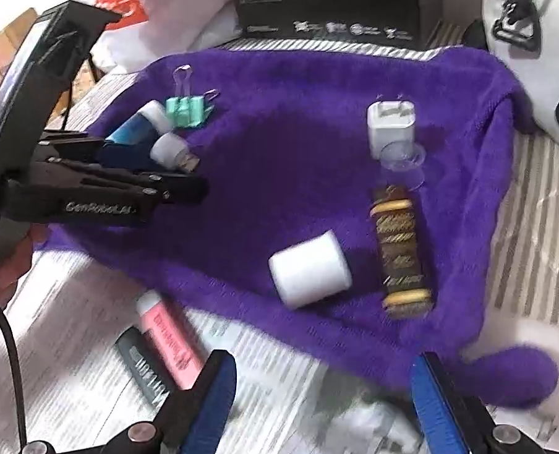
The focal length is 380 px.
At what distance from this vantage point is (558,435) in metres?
0.115

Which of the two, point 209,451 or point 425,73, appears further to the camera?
point 425,73

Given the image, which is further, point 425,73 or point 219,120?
point 219,120

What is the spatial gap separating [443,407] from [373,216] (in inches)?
5.37

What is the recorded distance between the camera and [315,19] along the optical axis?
354mm

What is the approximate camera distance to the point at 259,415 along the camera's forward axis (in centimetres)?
16.8

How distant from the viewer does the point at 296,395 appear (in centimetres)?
16.9

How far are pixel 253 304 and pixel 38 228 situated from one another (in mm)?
143

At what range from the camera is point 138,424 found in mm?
75

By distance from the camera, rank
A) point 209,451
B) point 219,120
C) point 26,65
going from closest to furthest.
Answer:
point 209,451
point 26,65
point 219,120

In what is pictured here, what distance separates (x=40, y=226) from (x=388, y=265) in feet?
0.659

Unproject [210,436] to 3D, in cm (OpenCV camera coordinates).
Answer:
(-1.9, 5.2, 8.5)

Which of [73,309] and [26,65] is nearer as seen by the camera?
[26,65]

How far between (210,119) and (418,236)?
20.9 centimetres

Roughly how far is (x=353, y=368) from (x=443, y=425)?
7.5 cm

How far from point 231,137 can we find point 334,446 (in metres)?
0.232

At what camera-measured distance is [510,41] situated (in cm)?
19.1

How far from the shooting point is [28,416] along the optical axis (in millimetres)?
195

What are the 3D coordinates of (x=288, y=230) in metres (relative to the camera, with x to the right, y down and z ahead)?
(0.005, 0.002, 0.224)

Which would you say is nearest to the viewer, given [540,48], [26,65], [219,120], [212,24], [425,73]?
[26,65]

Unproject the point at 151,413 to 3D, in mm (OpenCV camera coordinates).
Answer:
(-73, 99, 182)

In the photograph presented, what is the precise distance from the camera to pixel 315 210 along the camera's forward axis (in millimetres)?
228

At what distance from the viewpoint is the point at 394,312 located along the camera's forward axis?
0.169 meters
